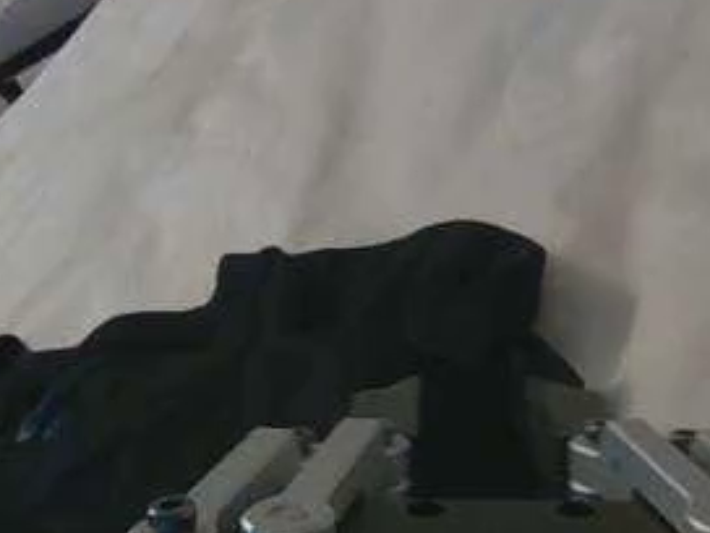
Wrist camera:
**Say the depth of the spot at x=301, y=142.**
Seen from the camera, the spot at x=301, y=142 lies at a depth of 470 millimeters.

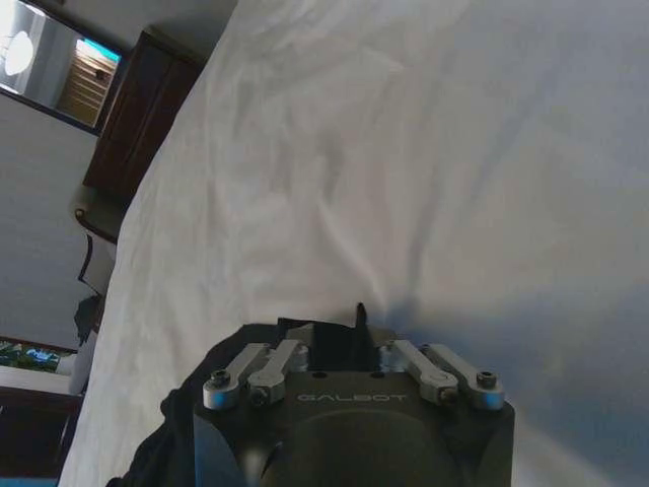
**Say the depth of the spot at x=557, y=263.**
Seen from the camera, the spot at x=557, y=263 lies at a depth of 142 millimeters.

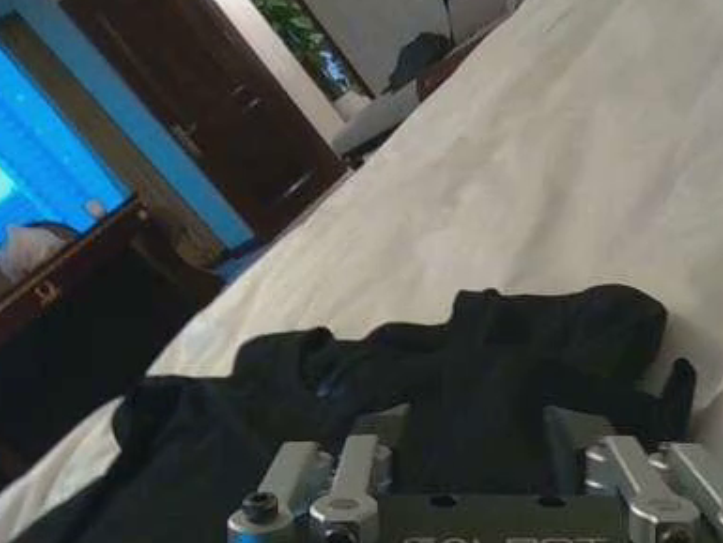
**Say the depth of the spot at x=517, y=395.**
Seen from the camera, the spot at x=517, y=395 lies at a depth of 261 millimeters.

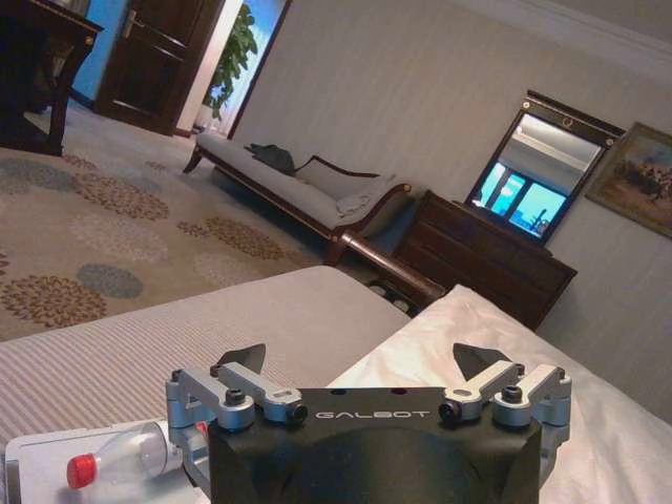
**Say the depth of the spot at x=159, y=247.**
Seen from the camera, the spot at x=159, y=247 lies at a depth of 2075 millimeters.

